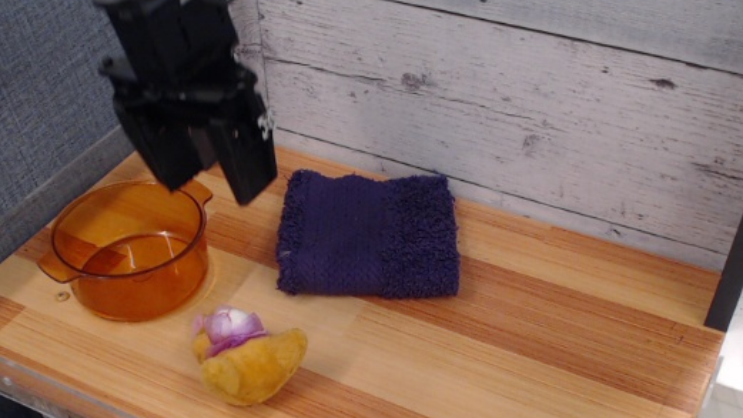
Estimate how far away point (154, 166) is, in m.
0.447
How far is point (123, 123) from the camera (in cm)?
43.4
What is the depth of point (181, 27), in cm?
38.7
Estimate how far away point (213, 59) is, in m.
0.404
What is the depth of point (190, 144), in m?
0.460
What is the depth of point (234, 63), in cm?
39.4
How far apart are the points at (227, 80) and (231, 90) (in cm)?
0.7
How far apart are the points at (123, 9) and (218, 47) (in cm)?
4.8
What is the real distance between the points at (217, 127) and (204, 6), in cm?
5.7
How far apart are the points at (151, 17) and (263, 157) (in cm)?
8.3
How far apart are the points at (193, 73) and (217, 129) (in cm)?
3.0
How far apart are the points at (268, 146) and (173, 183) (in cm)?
6.8
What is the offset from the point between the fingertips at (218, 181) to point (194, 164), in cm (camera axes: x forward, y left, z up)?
1.8, 1.6, 1.2
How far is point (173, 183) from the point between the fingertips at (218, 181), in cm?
2.7
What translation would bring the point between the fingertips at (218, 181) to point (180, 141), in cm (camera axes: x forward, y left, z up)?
0.7, 2.1, 2.2
